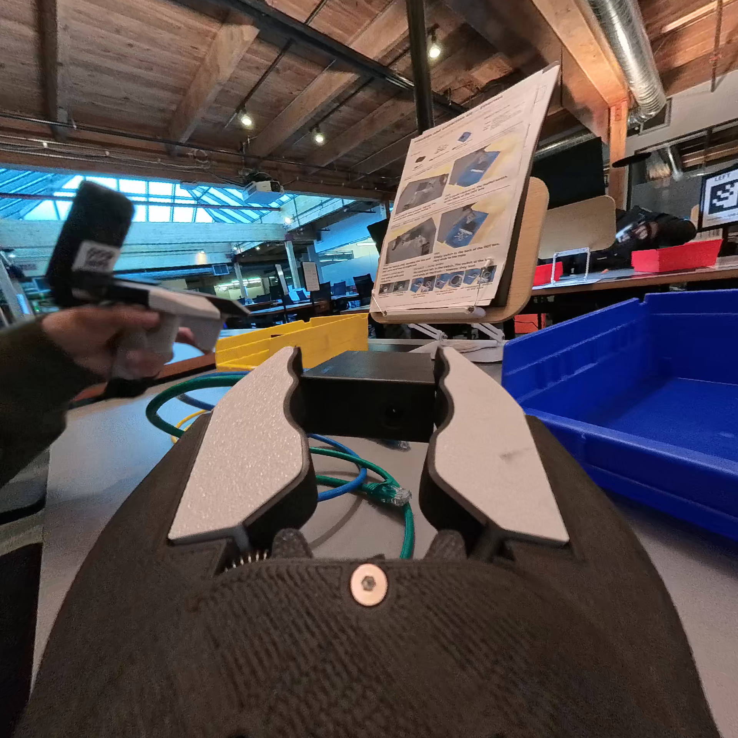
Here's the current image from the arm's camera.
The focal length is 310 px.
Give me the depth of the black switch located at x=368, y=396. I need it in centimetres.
11.4cm
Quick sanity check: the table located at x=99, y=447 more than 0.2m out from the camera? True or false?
true
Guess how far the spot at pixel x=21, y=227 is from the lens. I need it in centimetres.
497.4cm
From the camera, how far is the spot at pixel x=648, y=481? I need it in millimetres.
182mm
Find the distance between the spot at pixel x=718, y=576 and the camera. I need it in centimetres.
15.4cm
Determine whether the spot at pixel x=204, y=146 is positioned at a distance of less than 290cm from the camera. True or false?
false
